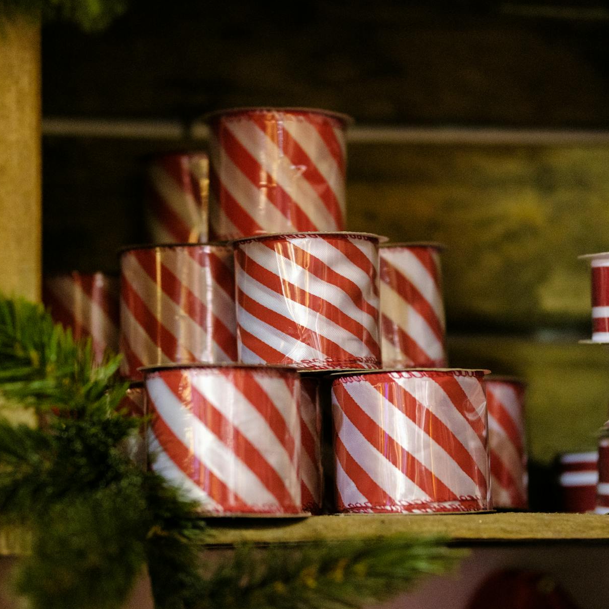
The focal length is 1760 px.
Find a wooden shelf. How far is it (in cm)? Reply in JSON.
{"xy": [437, 524], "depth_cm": 76.9}
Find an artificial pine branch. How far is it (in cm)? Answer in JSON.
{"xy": [3, 345], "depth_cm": 70.2}
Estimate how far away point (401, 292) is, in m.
0.905
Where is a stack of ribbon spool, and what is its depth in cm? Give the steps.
Position in the image: (299, 341)
Opposite edges: (151, 162), (451, 508)
Size in the image = √((451 - 151)² + (508 - 162)²) = 458 px
Real size ≈ 21.2 cm
Distance = focal length · real size / size in the image = 1760 · 21.2 / 458 = 81.5 cm
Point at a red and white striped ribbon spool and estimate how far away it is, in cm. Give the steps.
Position in the image: (229, 436)
Opposite edges: (151, 368), (301, 508)
Size in the image = √((301 - 151)² + (508 - 368)²) = 205 px
Real size ≈ 8.8 cm
Distance = focal length · real size / size in the image = 1760 · 8.8 / 205 = 75.6 cm
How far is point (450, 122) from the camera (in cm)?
105.0
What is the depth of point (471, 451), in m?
0.800
